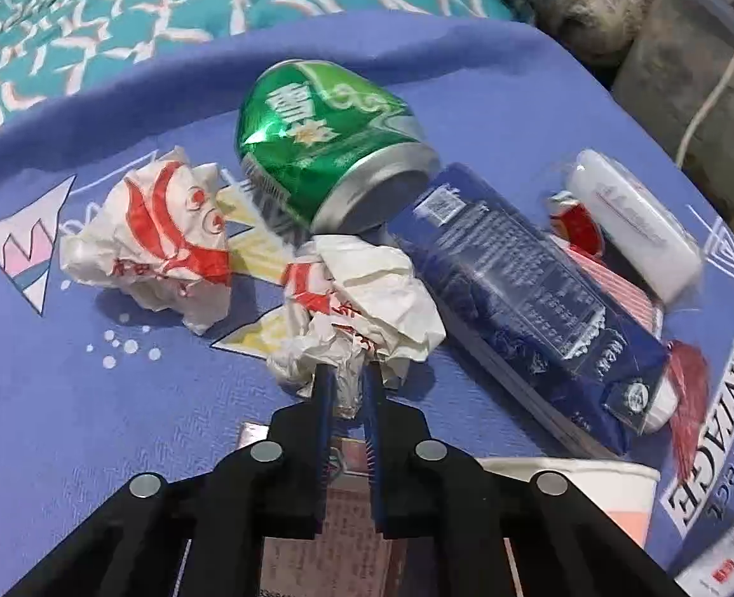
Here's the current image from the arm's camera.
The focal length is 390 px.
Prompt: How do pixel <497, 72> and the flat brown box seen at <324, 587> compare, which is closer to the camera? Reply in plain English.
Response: The flat brown box seen at <324, 587> is closer to the camera.

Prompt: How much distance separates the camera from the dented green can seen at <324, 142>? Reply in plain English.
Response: Around 15.1cm.

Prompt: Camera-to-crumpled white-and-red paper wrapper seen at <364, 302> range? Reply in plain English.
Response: Close to 11.8cm.

